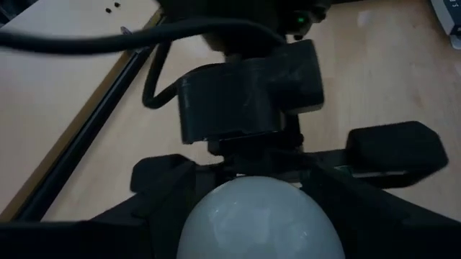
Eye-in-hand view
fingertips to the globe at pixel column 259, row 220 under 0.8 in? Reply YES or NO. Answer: NO.
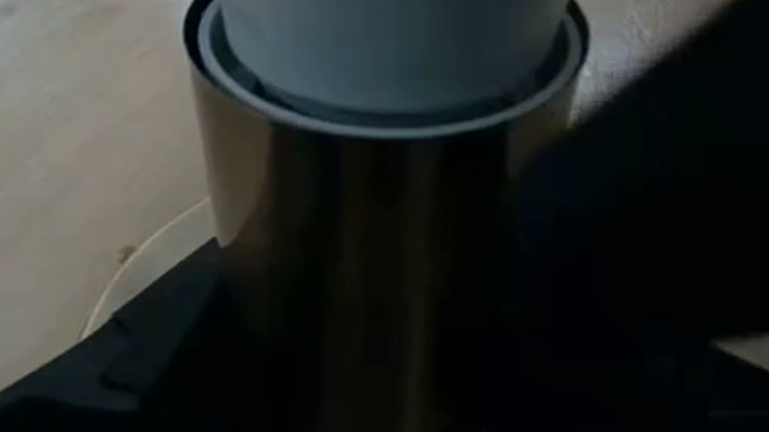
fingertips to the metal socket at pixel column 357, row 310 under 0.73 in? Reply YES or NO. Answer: NO.
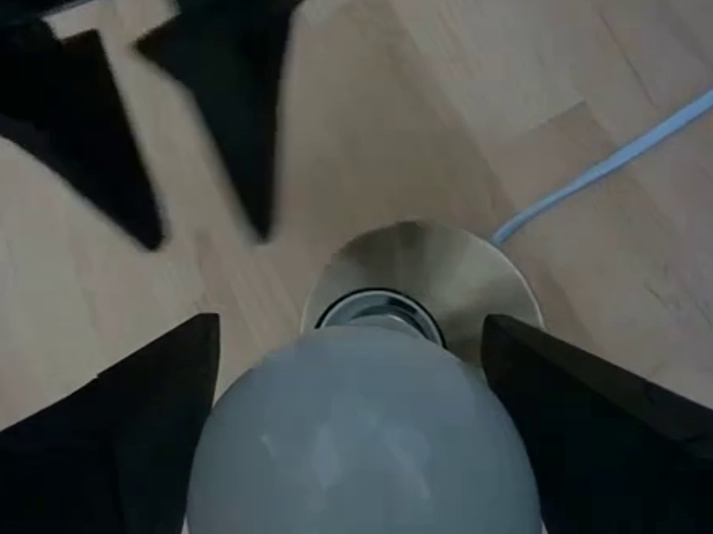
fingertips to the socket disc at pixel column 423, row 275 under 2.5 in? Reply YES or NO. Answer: NO.
